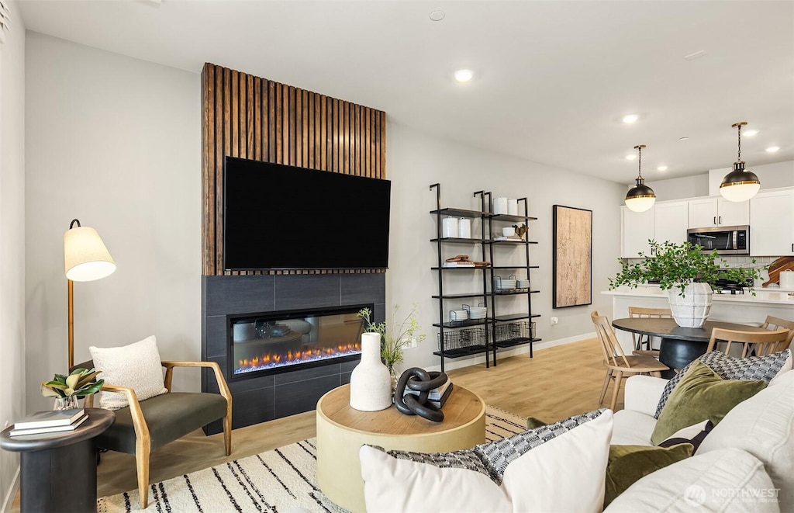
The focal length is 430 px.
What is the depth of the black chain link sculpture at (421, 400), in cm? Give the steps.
Endpoints: (393, 402), (443, 413)
True span: about 26.1 cm
Span in the image = sqrt((443 - 393)^2 + (413 - 402)^2) = 51 px
Distance from the camera = focal length * true span / span in the image = 430 * 26.1 / 51 = 220.1 cm
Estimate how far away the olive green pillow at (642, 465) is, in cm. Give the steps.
Endpoints: (603, 502), (693, 446)
True span: about 26.6 cm
Span in the image = sqrt((693 - 603)^2 + (502 - 446)^2) = 106 px
Distance from the camera = focal length * true span / span in the image = 430 * 26.6 / 106 = 107.9 cm
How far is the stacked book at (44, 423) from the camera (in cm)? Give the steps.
Endpoints: (12, 425), (87, 418)
True span: about 34.3 cm
Span in the image = sqrt((87 - 12)^2 + (425 - 418)^2) = 75 px
Distance from the camera = focal length * true span / span in the image = 430 * 34.3 / 75 = 196.7 cm
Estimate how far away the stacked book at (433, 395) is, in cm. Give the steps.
Endpoints: (404, 396), (452, 387)
True span: about 26.0 cm
Span in the image = sqrt((452 - 404)^2 + (396 - 387)^2) = 49 px
Distance from the camera = focal length * true span / span in the image = 430 * 26.0 / 49 = 228.2 cm
